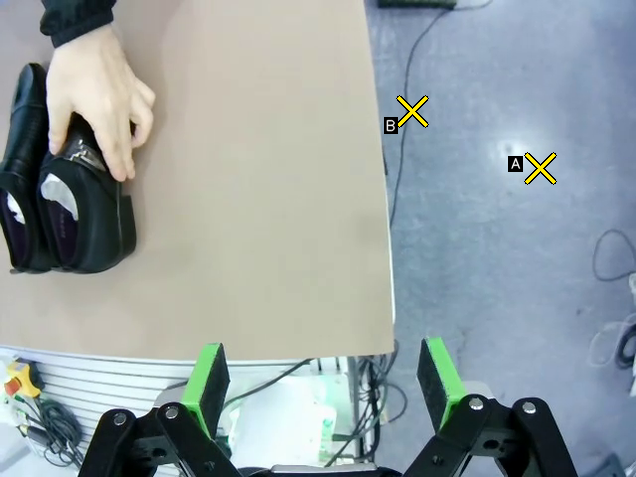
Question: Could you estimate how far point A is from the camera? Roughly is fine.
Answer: I'd say 1.15 meters.

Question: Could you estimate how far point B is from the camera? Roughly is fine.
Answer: 1.15 meters, roughly.

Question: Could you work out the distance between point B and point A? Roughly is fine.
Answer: 0.53 meters or so.

